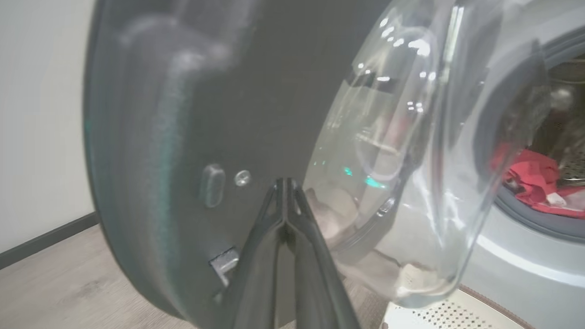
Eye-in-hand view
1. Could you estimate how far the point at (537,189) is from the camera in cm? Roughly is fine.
44
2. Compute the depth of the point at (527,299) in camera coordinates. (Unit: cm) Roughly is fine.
44
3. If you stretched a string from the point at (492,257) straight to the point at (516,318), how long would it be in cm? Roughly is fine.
13
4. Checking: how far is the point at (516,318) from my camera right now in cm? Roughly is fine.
42
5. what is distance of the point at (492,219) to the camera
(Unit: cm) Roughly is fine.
45
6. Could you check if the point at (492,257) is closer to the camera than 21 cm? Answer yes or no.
no
